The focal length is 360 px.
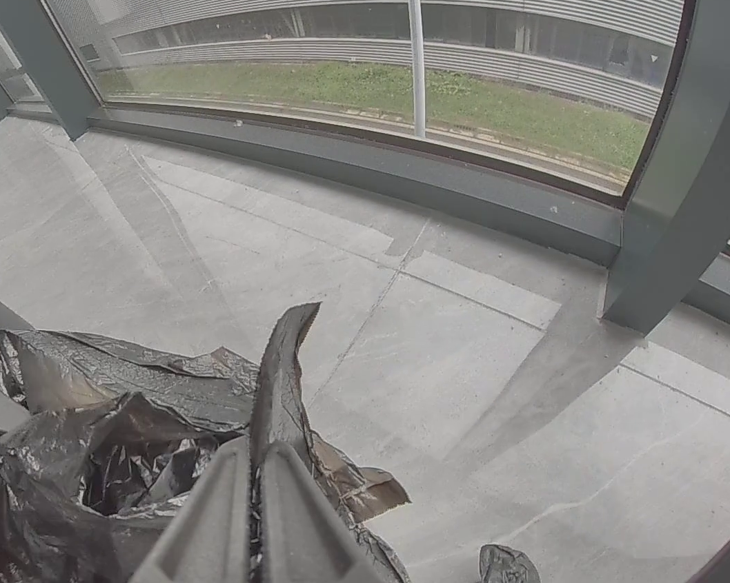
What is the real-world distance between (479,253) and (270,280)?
0.29m

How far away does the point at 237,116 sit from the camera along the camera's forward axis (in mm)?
675

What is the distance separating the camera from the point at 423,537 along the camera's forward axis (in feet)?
1.05

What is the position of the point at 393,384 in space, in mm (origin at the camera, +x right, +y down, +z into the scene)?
(34, 103, 407)

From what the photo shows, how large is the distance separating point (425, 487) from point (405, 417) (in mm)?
75

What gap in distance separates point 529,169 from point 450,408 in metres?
0.35

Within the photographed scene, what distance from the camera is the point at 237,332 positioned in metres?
0.45

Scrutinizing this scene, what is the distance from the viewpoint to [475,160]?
532 millimetres

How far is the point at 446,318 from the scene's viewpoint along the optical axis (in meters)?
0.45

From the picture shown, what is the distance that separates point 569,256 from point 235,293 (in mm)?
466

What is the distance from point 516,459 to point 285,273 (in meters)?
0.36

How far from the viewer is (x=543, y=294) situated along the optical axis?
1.503 ft

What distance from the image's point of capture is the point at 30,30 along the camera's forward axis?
561mm

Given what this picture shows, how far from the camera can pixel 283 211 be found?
1.868 ft

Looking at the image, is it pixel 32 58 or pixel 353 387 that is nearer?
pixel 353 387

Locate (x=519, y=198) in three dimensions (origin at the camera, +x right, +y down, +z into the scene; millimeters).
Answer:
(217, -120, 487)

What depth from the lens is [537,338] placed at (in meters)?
0.43

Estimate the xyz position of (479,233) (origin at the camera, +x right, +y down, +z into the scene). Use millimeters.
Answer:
(165, -78, 517)

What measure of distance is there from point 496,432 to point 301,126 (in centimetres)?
58.0

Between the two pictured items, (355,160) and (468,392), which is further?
(355,160)

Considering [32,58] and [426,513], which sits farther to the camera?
[32,58]
